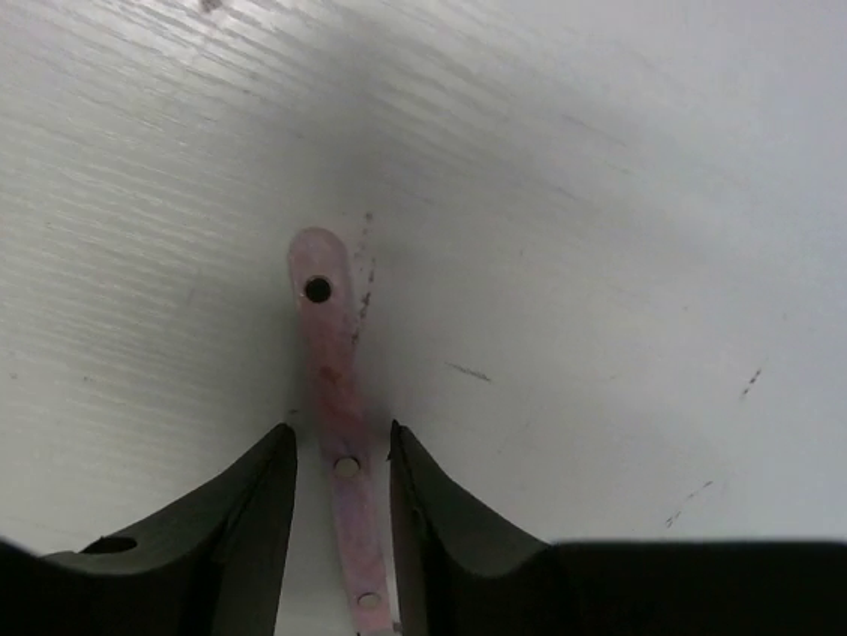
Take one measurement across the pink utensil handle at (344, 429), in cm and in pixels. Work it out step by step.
Actual size ≈ 1.2 cm
Opposite edges: (318, 434), (366, 426)
Size in the image = sqrt((366 - 318)^2 + (434 - 426)^2) = 49 px
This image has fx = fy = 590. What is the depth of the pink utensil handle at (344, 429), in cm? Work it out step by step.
Distance from the camera = focal length * actual size / size in the image = 590 * 1.2 / 49 = 14.4 cm
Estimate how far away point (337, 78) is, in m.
0.12
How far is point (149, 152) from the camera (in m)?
0.12
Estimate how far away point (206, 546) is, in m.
0.07
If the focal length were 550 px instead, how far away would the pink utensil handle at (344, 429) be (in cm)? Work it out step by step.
Distance from the camera = focal length * actual size / size in the image = 550 * 1.2 / 49 = 13.5 cm
